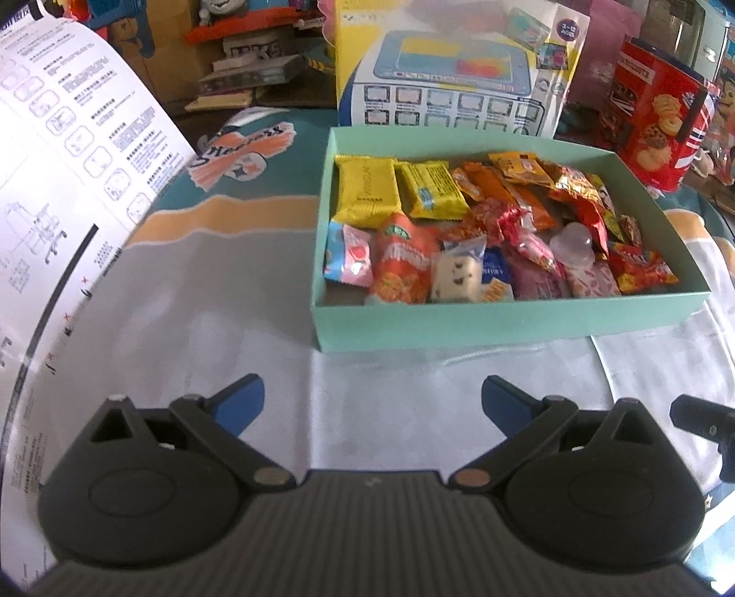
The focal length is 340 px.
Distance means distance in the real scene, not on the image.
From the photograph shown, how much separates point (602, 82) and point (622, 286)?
55.5 centimetres

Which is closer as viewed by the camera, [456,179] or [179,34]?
[456,179]

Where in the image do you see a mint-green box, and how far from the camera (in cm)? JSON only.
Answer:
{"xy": [505, 316], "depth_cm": 21.9}

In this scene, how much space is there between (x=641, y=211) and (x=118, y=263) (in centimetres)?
62.9

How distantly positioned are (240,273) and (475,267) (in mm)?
204

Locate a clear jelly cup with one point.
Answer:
(572, 243)

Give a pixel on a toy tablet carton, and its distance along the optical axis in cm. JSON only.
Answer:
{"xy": [454, 77], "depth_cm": 36.2}

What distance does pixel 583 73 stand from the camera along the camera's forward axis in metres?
0.494

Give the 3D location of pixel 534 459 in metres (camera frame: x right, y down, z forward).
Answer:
(0.038, 0.038, 0.066)

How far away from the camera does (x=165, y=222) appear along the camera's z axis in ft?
1.132

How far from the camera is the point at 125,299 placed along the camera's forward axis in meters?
0.278

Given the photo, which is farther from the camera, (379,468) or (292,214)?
(292,214)

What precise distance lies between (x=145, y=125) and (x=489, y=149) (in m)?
0.467

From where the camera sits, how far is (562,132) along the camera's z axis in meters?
0.454

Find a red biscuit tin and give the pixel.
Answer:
(657, 120)

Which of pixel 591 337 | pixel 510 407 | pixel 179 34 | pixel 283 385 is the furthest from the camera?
pixel 179 34

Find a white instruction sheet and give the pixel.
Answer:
[60, 183]

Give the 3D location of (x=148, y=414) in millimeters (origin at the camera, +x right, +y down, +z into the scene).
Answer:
(-65, 35, 80)

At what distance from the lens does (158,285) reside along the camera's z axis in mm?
287

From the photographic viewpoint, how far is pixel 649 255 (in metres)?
0.292

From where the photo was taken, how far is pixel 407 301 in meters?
0.264

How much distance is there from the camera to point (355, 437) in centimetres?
21.4
